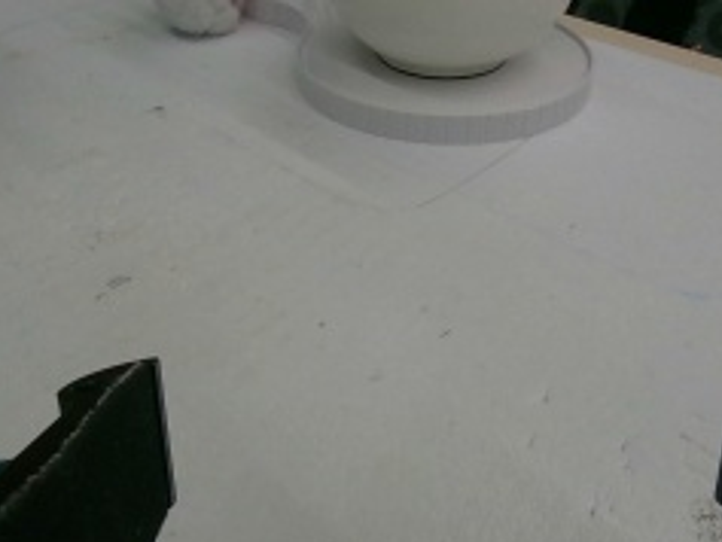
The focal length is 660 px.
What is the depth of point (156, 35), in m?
0.427
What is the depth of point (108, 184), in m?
0.300
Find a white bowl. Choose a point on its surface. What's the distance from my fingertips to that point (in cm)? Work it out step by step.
Where the fingertips would meet: at (426, 403), depth: about 11.2 cm
White bowl: at (449, 38), depth: about 31.4 cm
Forward = object depth - fingertip depth = 31.4 - 11.2 = 20.2 cm
Right of the fingertips: about 2.7 cm
Down from the fingertips: about -16.2 cm
Straight-line distance = sqrt(forward^2 + right^2 + down^2) = sqrt(20.2^2 + 2.7^2 + (-16.2)^2) = 26.0 cm
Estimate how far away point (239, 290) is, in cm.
24.7
